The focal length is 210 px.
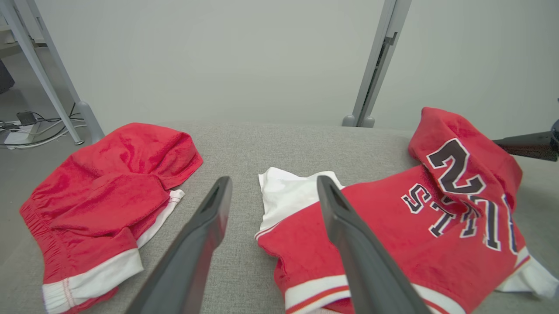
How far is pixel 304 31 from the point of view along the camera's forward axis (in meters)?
0.597

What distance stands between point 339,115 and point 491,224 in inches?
24.56

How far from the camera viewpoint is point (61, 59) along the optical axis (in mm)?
640

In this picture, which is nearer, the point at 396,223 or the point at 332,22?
the point at 396,223

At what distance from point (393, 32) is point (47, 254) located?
80.7 centimetres

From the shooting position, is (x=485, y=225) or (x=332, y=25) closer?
(x=485, y=225)

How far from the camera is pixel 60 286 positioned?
148 millimetres

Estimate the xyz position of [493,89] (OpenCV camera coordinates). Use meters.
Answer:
(0.709, -0.259, 0.677)

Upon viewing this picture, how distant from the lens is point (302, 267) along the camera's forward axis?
0.506 ft

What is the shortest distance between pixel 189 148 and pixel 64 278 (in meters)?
0.184

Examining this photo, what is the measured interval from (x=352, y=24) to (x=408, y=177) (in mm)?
518

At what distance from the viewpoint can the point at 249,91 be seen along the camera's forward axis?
28.07 inches

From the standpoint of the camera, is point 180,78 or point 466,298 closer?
point 466,298

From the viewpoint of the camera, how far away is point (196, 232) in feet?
0.235

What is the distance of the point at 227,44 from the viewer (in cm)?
62.1

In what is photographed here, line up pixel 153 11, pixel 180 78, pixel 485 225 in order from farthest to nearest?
pixel 180 78
pixel 153 11
pixel 485 225

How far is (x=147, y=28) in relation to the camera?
594 millimetres

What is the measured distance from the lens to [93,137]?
0.813m

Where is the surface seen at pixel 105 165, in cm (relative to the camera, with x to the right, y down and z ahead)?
(-20.5, -0.1, 24.5)

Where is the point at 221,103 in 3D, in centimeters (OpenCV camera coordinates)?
(-20.4, -22.1, 74.0)

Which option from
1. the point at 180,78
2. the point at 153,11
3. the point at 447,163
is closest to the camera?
the point at 447,163

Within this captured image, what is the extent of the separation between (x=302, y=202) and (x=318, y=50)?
0.562m

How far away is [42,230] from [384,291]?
300 mm
